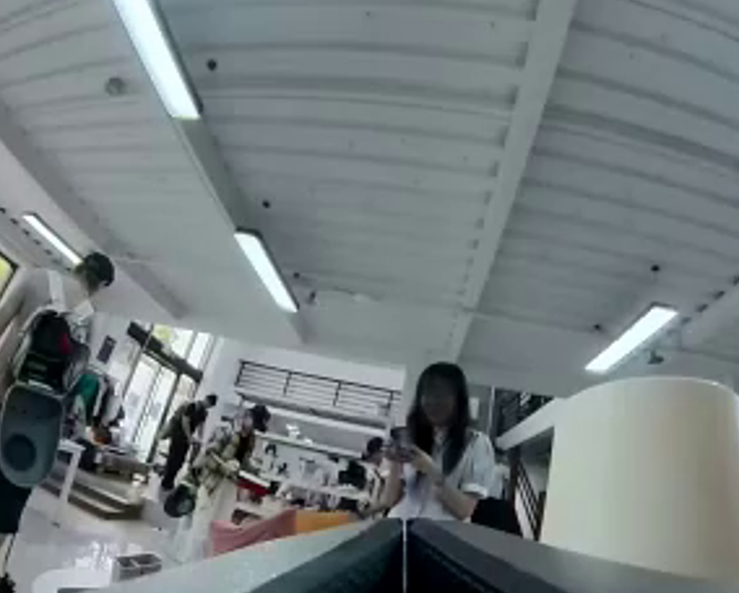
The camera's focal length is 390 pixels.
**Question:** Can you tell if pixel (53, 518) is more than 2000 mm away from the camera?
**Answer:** Yes.

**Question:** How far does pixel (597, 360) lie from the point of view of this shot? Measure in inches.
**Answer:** 122.6 in.

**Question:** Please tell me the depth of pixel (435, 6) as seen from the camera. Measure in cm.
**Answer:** 152.6 cm.

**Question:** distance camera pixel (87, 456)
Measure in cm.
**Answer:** 503.3 cm.

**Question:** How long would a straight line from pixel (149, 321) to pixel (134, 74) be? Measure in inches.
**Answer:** 179.6 in.

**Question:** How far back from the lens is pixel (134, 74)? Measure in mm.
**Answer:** 2119 mm.

